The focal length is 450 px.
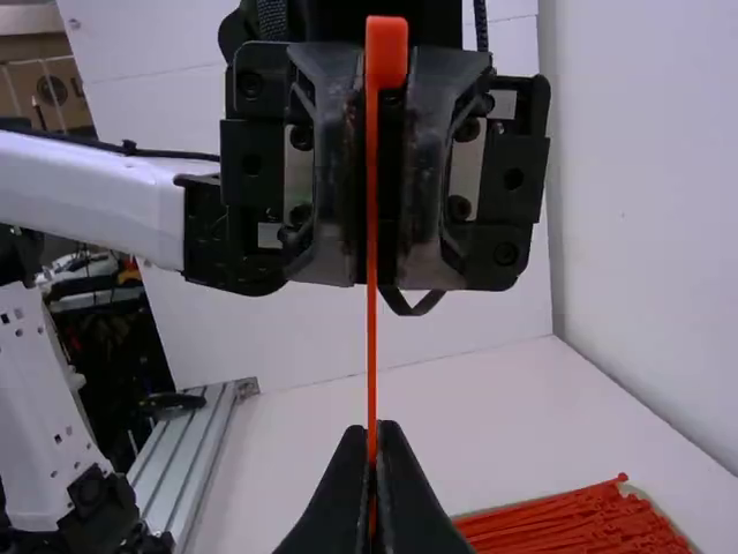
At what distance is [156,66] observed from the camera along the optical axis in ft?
2.39

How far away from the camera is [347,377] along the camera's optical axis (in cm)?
90.3

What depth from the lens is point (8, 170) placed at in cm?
25.4

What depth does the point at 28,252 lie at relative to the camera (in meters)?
0.34

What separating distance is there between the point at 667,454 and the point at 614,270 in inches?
11.41

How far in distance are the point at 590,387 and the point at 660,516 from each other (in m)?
0.28

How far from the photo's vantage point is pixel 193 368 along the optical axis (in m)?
0.87

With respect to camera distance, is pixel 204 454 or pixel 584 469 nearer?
pixel 584 469

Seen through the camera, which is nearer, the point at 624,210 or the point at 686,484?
the point at 686,484

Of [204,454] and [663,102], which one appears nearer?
[663,102]

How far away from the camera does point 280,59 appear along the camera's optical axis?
126 mm

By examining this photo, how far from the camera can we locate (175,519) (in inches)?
21.88

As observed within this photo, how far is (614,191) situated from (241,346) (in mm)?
704

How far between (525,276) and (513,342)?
0.14m

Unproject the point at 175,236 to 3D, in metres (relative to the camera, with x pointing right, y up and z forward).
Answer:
(-0.101, 0.024, 0.234)

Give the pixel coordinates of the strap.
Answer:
[373, 347]

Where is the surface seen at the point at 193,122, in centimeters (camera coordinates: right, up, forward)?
(-29.8, 26.8, 75.6)

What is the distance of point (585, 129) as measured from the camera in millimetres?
752
